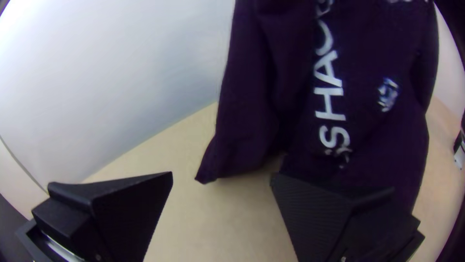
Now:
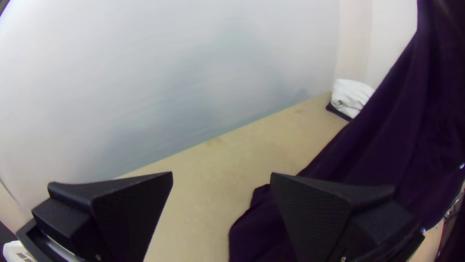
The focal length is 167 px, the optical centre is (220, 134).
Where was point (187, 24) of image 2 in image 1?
[190, 6]
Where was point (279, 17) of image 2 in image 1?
out of view
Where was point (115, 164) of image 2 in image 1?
[144, 136]
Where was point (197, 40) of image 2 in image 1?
[201, 17]
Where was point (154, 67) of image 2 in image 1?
[168, 45]
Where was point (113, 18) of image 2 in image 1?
[126, 12]
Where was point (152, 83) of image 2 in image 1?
[169, 58]
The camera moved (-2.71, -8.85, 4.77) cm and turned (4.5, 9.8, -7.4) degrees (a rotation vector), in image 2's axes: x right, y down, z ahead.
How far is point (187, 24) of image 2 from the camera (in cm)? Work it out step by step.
Same point in image 1: (190, 6)
Lens distortion: too large to triangulate
Depth: about 36.2 cm
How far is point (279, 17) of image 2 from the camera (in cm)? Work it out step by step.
Same point in image 1: out of view, so can't triangulate
Depth: about 46.6 cm
